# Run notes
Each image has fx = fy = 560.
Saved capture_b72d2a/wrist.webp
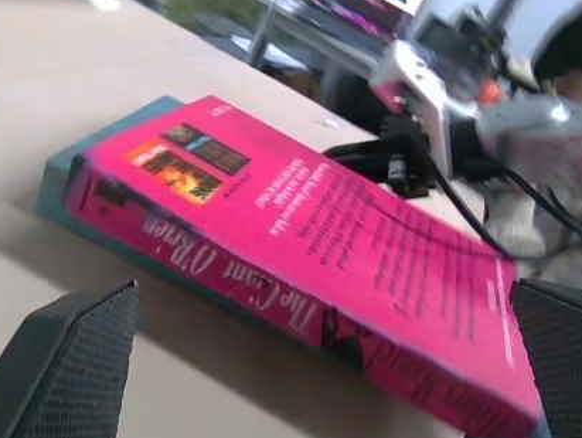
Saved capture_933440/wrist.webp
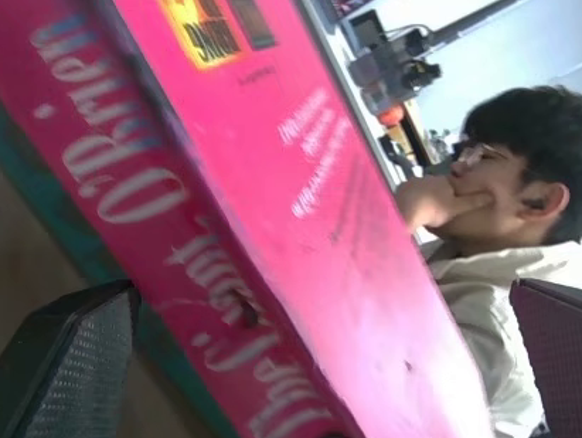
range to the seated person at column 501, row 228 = 84 cm.
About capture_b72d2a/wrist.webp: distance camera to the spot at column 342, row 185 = 38 cm.
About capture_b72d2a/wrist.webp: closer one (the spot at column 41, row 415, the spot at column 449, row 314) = The spot at column 41, row 415.
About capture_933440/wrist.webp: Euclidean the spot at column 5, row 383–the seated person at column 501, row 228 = 85 cm.
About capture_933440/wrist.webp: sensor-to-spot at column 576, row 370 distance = 8 cm.
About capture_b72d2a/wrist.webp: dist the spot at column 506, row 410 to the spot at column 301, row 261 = 12 cm.
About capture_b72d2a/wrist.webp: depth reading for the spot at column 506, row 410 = 26 cm.
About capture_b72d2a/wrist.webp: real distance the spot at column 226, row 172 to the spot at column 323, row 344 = 12 cm.
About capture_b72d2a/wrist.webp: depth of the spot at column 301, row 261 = 28 cm.
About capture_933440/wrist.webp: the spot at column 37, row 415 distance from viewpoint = 6 cm.
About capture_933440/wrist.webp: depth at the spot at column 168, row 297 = 10 cm.
